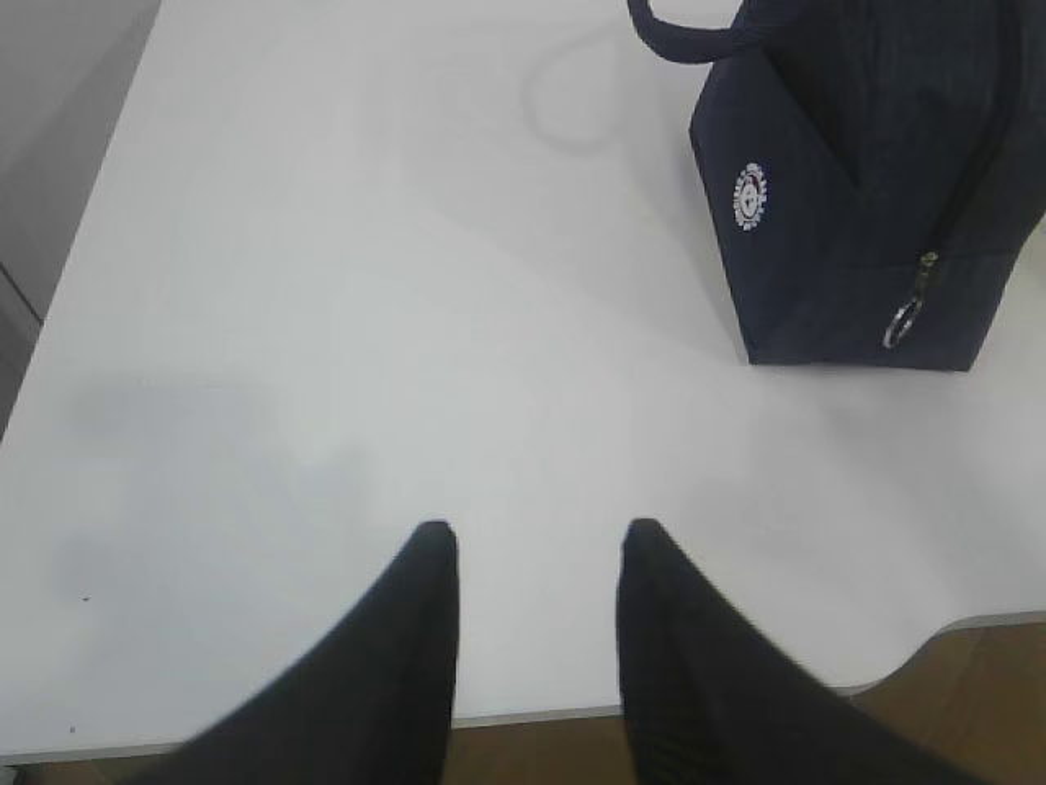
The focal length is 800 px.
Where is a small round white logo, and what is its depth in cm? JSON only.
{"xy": [749, 192], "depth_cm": 41.6}
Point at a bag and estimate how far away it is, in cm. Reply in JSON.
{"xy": [870, 131], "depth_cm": 30.3}
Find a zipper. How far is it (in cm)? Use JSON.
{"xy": [909, 303], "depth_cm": 36.1}
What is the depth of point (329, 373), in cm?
42.5
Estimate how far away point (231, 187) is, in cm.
51.1
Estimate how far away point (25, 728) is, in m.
0.32
